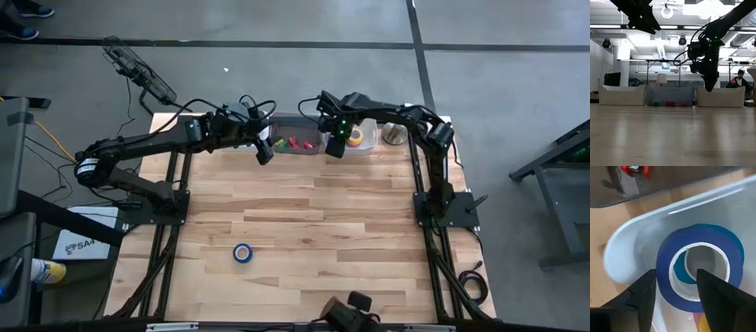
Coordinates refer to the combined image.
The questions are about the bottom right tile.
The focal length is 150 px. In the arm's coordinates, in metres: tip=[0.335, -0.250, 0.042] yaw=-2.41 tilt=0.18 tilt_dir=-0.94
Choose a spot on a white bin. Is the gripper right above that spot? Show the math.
White bin: pixel (619, 253)
Going straight down, the gripper lands at: (677, 272)
Error right in the image ≈ -0.036 m
Error up in the image ≈ 0.020 m
Image right, in the arm's axes = (cos(yaw), sin(yaw)) = (cos(-2.41), sin(-2.41)) = (-0.744, -0.668)
Image up, in the arm's axes = (-sin(yaw), cos(yaw)) = (0.668, -0.744)
Move = error right × image right + error up × image up = -0.036 × (-0.744, -0.668) + 0.020 × (0.668, -0.744) = (0.040, 0.009) m
Target = tip + move = (0.335, -0.250) + (0.040, 0.009) = (0.375, -0.241) m
Length of the move = √(0.040² + 0.009²) = 0.041 m
Lined up (within 0.02 m)? 0.041 ≥ 0.02, so no
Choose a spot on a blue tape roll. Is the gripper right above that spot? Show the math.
Blue tape roll: pixel (666, 264)
Going straight down, the gripper lands at: (677, 272)
Error right in the image ≈ -0.009 m
Error up in the image ≈ 0.009 m
Image right, in the arm's axes = (cos(yaw), sin(yaw)) = (cos(-2.41), sin(-2.41)) = (-0.744, -0.668)
Image up, in the arm's axes = (-sin(yaw), cos(yaw)) = (0.668, -0.744)
Move = error right × image right + error up × image up = -0.009 × (-0.744, -0.668) + 0.009 × (0.668, -0.744) = (0.013, -0.001) m
Target = tip + move = (0.335, -0.250) + (0.013, -0.001) = (0.348, -0.251) m
Length of the move = √(0.013² + (-0.001)²) = 0.013 m
Lined up (within 0.02 m)? 0.013 < 0.02, so yes
